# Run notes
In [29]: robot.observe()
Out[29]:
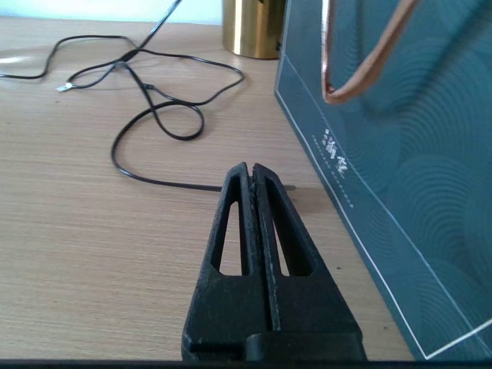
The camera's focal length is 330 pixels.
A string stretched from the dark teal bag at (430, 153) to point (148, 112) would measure 0.30 m.
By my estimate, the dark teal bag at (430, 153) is 0.18 m from the camera.
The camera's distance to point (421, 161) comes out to 0.19 m.
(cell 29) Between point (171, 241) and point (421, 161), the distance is 0.19 m.
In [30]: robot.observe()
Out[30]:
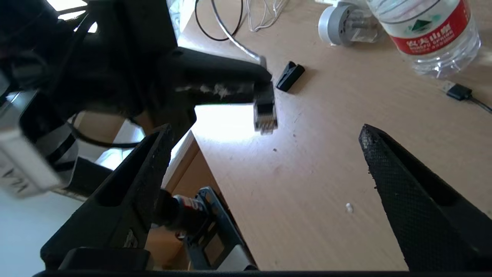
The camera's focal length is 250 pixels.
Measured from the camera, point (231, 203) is 0.49 m away.
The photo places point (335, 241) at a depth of 0.32 m.
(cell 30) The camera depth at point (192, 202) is 0.61 m.
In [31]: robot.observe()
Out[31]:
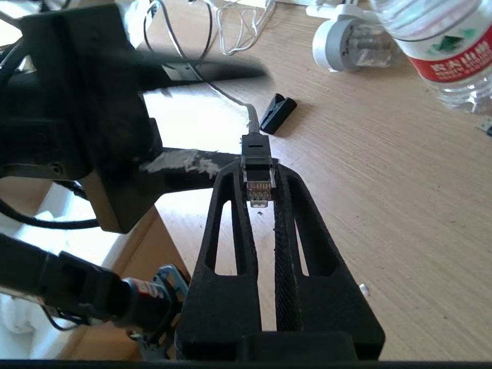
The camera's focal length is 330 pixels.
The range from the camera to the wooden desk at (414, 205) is 0.31 m.
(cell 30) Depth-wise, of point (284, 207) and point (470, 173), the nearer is point (470, 173).
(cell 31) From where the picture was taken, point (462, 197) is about 0.28 m away.
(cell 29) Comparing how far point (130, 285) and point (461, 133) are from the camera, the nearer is point (461, 133).
